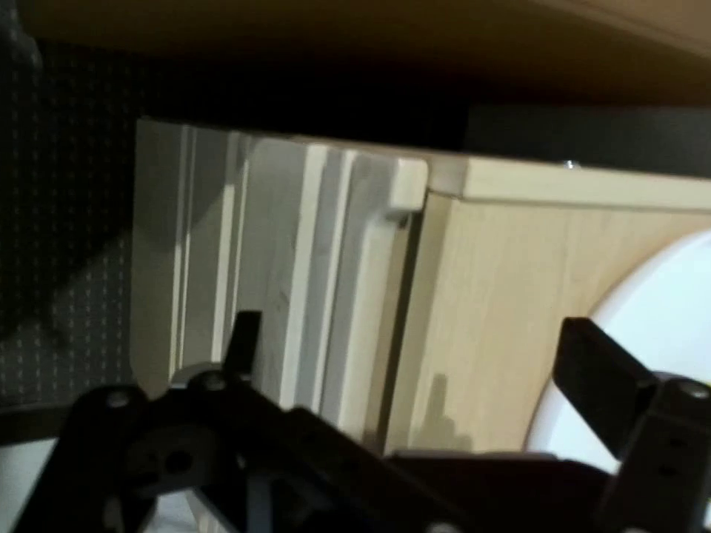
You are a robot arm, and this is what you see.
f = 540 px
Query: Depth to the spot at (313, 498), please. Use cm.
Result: About 8.2 centimeters
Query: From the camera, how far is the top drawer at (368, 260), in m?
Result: About 0.275 meters
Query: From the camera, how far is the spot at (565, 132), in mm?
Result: About 835 millimeters
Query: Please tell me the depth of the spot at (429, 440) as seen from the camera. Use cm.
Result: About 29.2 centimeters
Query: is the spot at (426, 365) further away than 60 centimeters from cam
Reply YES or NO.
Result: NO
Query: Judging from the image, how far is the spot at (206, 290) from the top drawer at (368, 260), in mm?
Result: About 270 millimeters
